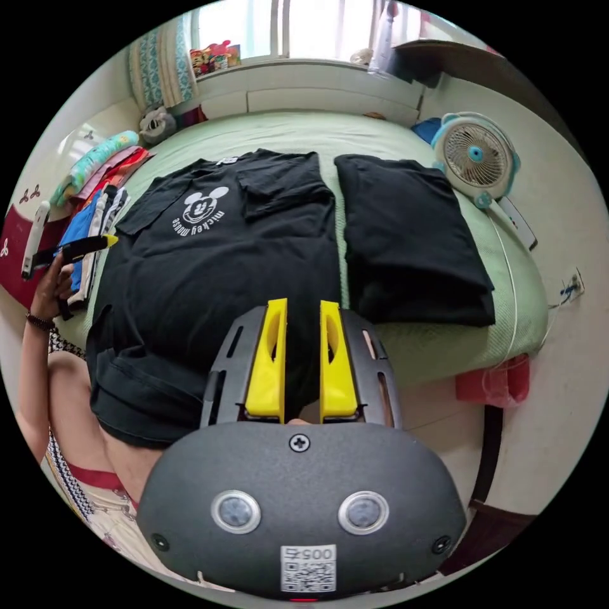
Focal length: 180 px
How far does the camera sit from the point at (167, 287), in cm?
22.0 cm.
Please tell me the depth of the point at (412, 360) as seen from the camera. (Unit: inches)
8.3 in.
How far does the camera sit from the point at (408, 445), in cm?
4.2 cm.
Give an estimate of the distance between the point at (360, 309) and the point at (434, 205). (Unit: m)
0.246 m.
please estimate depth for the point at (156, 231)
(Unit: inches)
10.6 in.
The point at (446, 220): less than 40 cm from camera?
Yes.
